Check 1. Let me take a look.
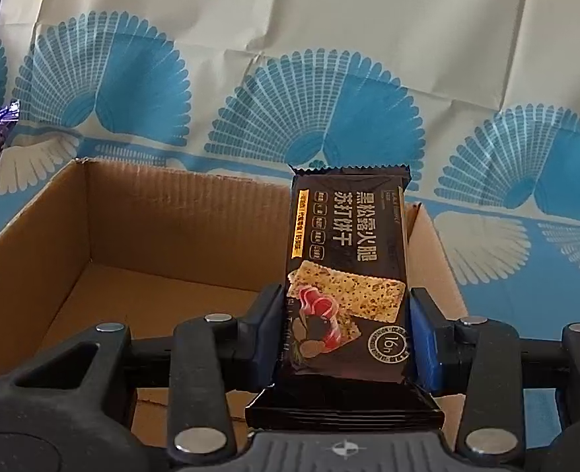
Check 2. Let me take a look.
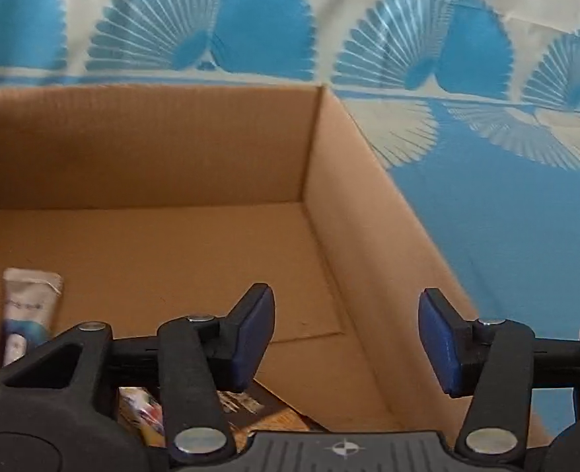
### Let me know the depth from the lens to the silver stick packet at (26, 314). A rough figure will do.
~26cm.

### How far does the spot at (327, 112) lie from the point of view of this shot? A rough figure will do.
~33cm.

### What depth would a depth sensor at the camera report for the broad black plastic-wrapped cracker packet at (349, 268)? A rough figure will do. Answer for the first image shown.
~15cm.

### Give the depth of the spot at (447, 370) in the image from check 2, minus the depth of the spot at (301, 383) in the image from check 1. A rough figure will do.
-3cm.

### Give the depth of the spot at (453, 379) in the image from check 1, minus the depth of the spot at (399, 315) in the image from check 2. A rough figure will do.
-14cm.

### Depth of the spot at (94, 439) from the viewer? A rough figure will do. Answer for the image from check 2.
~6cm.

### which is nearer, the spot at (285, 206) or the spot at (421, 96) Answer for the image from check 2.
The spot at (285, 206).

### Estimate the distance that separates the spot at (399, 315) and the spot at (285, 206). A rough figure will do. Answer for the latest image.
~17cm.

